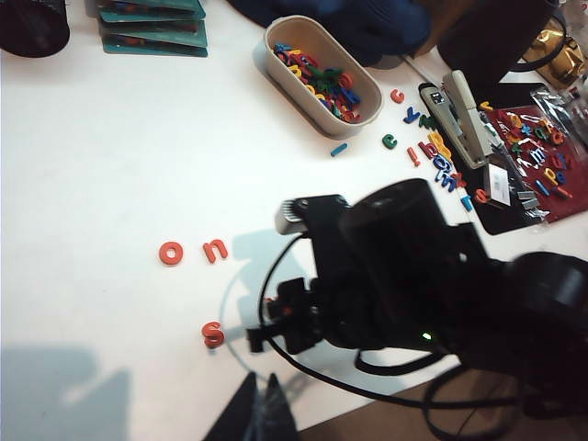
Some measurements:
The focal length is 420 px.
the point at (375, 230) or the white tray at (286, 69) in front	The point at (375, 230).
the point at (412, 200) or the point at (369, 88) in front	The point at (412, 200).
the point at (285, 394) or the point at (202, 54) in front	The point at (285, 394).
